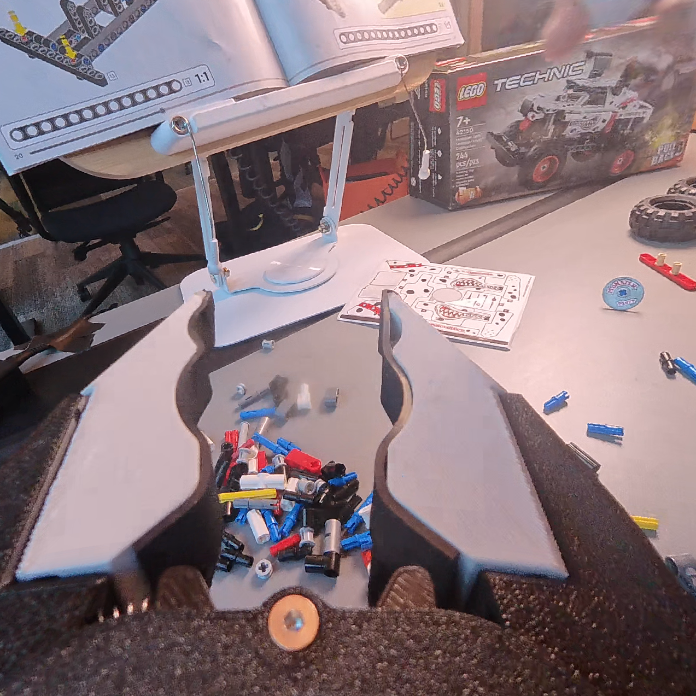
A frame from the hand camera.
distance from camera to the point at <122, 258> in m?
1.862
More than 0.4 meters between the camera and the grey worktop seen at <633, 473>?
no
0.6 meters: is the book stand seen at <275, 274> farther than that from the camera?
no
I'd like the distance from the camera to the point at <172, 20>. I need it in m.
0.261
